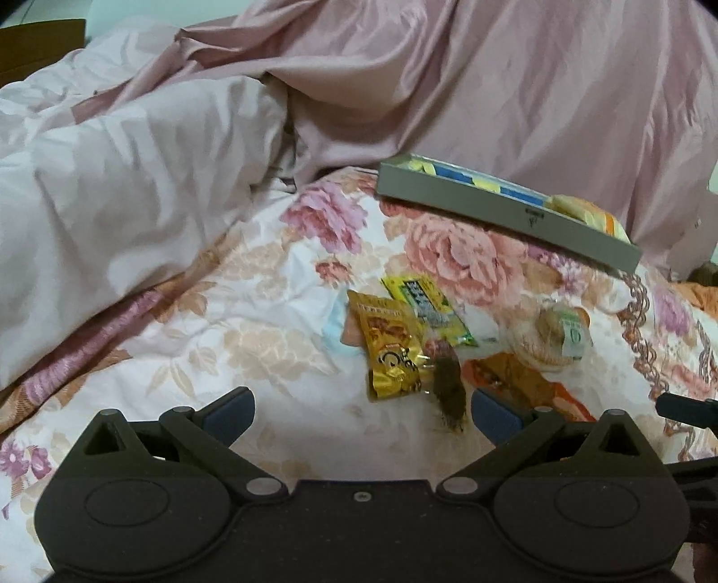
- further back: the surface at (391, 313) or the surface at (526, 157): surface at (526, 157)
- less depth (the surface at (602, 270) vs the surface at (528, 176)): surface at (602, 270)
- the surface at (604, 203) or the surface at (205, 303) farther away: surface at (604, 203)
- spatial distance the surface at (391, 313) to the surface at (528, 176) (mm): 509
